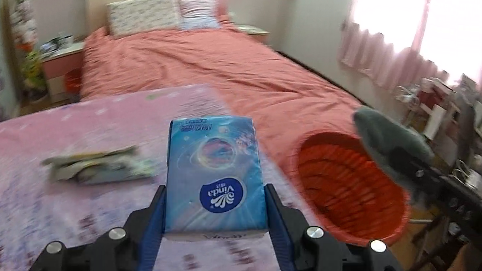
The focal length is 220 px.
Operator: With respect to the camera, is the blue tissue pack moved farther or closer when it's brought to the basket near <345, 184>?
1) farther 2) closer
Robot: 1
Operator: The basket near <345, 184> is fixed in place; which horizontal direction should the blue tissue pack be shifted to reach it?
1) right 2) left
Robot: 1
Operator: Is the blue tissue pack too broad to fit between fingers with a 36 millimetres opening?
1) No 2) Yes
Robot: 2
